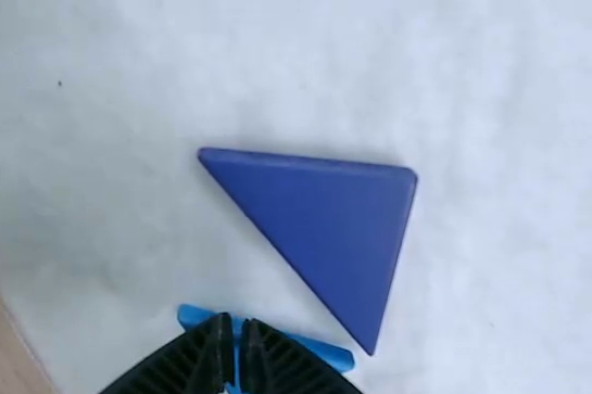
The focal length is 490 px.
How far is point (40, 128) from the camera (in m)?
0.107
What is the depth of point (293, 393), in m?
0.099
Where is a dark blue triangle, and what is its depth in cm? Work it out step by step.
Location: (325, 224)
Edges: (282, 255), (386, 165)
Size in pixels = √((386 - 282)² + (255 - 165)²) = 138 px
Real size ≈ 2.9 cm
Distance from the camera = focal length × real size / size in pixels = 490 × 2.9 / 138 = 10.3 cm
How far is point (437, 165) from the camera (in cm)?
10.6
